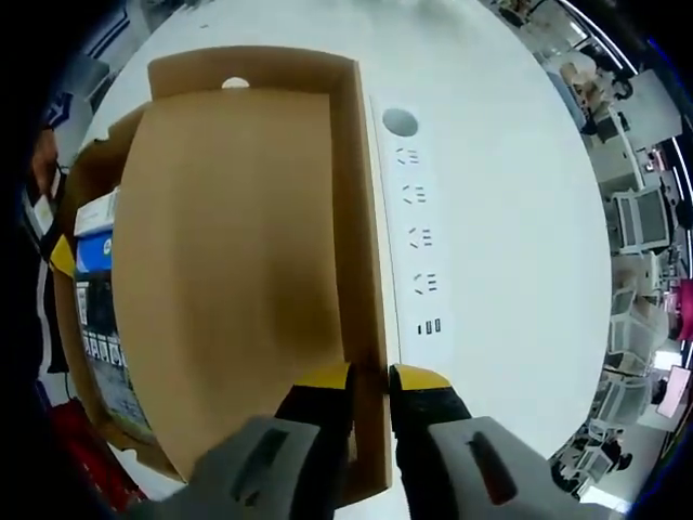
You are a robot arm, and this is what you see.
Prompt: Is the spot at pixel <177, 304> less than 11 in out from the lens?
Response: yes

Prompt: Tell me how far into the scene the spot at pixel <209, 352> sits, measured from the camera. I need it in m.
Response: 0.114 m

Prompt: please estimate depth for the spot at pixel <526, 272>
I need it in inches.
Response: 9.1 in

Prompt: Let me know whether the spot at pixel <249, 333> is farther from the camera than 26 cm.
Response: no

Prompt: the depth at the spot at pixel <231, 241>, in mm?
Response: 125 mm

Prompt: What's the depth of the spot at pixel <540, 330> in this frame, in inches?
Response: 9.3 in

